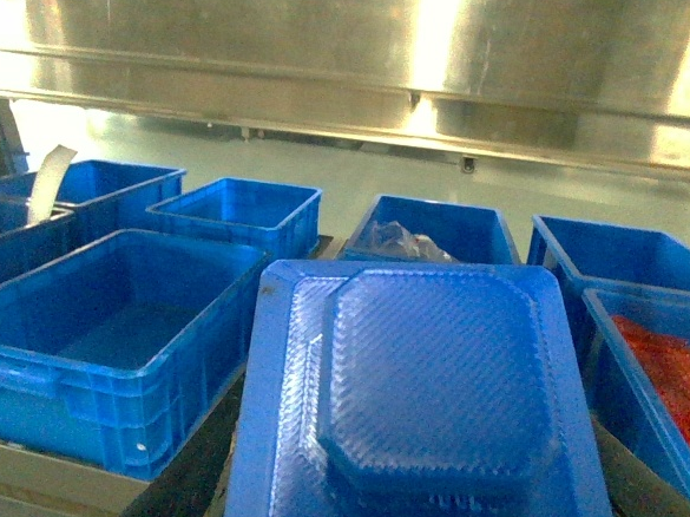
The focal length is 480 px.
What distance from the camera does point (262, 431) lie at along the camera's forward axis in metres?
0.063

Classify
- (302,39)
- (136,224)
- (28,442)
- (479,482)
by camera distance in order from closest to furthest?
(479,482) < (302,39) < (28,442) < (136,224)

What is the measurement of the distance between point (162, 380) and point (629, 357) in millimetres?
618

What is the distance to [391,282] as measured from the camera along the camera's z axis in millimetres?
71

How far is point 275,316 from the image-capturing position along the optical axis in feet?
0.229

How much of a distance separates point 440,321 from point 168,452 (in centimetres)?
63.3

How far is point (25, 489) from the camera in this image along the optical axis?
2.115 ft

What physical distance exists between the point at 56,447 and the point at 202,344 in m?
0.223

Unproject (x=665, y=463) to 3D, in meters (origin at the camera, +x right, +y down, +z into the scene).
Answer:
(0.356, 0.228, 0.519)

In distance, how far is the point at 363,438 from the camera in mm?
60

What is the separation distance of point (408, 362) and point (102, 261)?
95.2 centimetres

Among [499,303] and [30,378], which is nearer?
[499,303]

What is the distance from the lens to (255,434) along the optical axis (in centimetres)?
6.3

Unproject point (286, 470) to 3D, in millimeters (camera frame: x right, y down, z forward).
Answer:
(-8, 27, 61)

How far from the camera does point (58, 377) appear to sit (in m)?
0.554

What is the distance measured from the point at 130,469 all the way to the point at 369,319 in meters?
0.647

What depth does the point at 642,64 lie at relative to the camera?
0.253 meters

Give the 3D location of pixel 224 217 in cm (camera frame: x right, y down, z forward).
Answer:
(-35.9, -12.2, 143.2)

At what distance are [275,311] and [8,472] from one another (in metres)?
0.776

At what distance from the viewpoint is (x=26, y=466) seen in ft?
2.070

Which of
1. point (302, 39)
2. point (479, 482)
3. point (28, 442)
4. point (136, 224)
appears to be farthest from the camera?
point (136, 224)

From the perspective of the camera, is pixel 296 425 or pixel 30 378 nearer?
pixel 296 425
